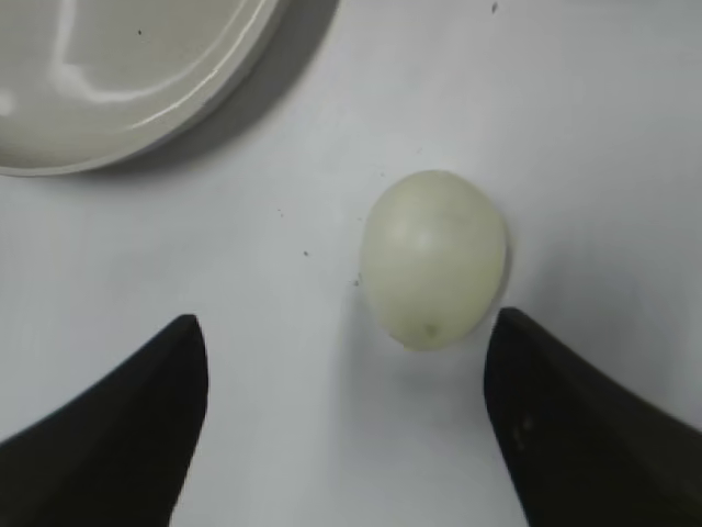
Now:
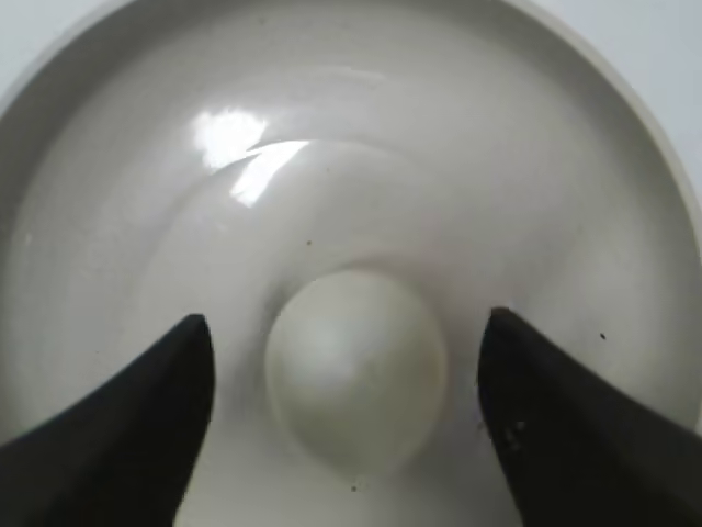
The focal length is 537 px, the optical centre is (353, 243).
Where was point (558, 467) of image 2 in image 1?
on the gripper
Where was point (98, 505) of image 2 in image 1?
on the gripper
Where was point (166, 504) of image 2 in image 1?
on the gripper
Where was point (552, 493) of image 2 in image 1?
on the gripper
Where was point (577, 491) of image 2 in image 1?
on the gripper
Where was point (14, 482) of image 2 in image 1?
on the gripper
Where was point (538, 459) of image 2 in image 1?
on the gripper
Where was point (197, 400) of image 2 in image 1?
on the gripper
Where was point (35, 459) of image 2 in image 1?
on the gripper
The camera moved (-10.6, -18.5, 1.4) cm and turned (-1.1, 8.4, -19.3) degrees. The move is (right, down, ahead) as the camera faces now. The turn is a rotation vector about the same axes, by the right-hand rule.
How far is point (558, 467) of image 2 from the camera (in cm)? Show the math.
Same point in image 1: it moves with the camera, so can't triangulate
Depth by eye ≈ 8.5 cm
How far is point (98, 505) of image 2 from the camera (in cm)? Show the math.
Same point in image 1: it moves with the camera, so can't triangulate
Depth by eye ≈ 6.6 cm
